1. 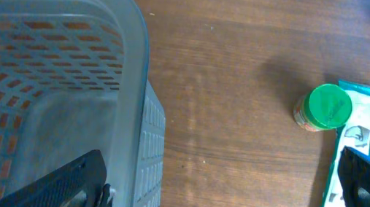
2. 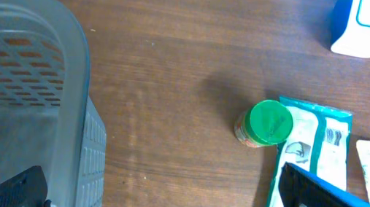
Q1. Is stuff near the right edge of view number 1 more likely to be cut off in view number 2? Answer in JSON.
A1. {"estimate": "no"}

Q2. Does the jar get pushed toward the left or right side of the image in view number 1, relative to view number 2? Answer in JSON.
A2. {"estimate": "right"}

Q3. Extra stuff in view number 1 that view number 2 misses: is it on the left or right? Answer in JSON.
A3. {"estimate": "left"}

